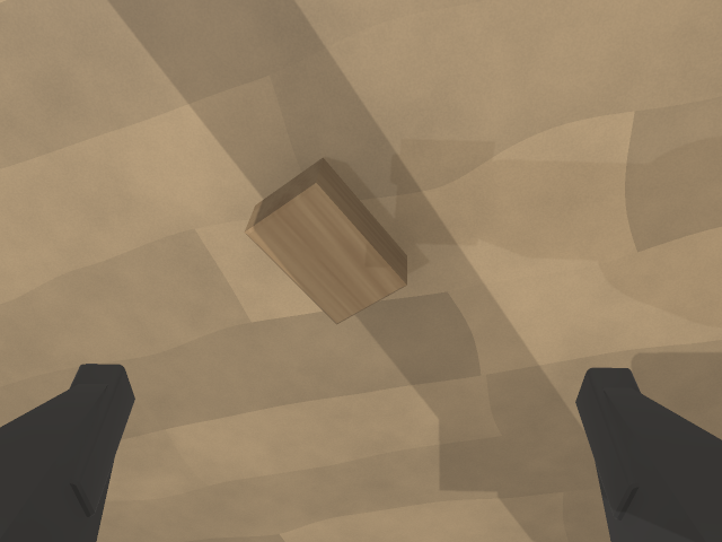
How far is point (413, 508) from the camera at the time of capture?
1.183 feet

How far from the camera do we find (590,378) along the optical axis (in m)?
0.12

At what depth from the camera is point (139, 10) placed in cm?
20.7

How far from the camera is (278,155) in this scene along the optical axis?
0.23 metres

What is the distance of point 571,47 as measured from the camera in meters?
0.20

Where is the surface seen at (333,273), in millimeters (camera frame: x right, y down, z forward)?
(-11, 1, 238)

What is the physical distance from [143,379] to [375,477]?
0.14m

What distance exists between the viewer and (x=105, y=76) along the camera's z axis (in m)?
0.22

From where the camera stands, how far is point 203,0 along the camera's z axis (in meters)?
0.20

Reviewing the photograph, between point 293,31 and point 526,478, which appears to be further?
point 526,478

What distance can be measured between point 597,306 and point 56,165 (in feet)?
0.75

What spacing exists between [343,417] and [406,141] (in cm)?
15.4

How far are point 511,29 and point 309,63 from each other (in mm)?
68

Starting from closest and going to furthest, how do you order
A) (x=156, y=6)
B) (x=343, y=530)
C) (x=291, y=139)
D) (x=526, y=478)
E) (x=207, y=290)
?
(x=156, y=6) < (x=291, y=139) < (x=207, y=290) < (x=526, y=478) < (x=343, y=530)

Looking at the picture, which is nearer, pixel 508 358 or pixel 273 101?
pixel 273 101

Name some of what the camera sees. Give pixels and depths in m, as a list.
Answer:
- block [328, 243]: 0.229 m

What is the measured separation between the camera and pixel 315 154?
23.3 cm

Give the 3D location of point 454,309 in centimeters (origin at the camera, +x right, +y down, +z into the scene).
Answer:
(4.1, 1.7, 27.3)
